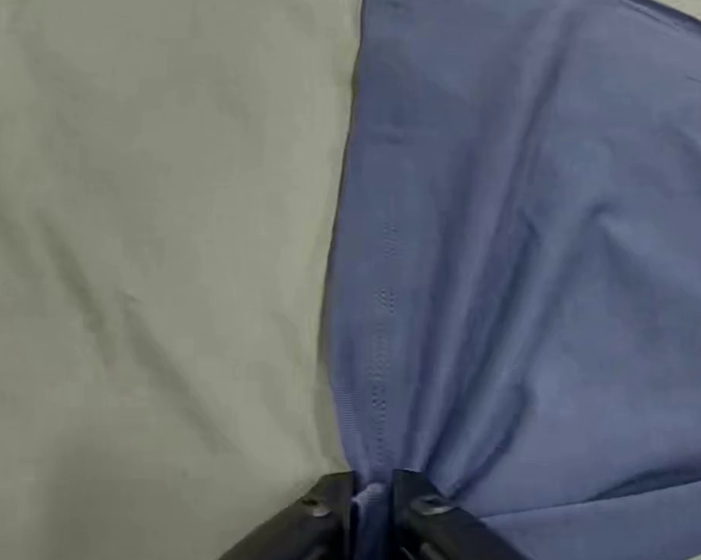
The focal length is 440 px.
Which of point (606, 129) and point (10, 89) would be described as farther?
point (606, 129)

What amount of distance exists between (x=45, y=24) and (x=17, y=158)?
0.447ft

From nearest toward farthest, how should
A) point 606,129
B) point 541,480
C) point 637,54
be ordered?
1. point 541,480
2. point 606,129
3. point 637,54

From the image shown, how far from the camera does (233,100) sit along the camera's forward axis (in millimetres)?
173

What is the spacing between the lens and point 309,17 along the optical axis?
0.713 feet

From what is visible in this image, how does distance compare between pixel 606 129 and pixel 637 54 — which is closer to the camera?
pixel 606 129

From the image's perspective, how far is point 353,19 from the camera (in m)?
0.224

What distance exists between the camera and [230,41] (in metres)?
0.197

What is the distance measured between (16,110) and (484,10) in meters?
0.282

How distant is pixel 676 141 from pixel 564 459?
21.9 cm

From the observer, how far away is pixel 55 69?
7.06 inches

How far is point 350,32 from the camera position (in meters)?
0.216

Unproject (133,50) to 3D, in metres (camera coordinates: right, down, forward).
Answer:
(-0.112, -0.119, 0.189)

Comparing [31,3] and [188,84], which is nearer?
[188,84]

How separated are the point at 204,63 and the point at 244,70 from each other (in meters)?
0.021

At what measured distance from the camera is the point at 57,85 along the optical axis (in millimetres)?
172

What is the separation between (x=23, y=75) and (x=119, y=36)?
5.8cm

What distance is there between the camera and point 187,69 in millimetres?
181

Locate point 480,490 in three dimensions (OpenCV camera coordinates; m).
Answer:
(0.050, 0.082, 0.152)

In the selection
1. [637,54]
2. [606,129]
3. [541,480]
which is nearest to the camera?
[541,480]

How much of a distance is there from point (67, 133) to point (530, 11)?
0.296 meters

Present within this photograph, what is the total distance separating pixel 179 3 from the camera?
0.218 metres

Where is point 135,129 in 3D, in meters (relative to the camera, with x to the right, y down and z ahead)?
(-0.089, -0.062, 0.160)
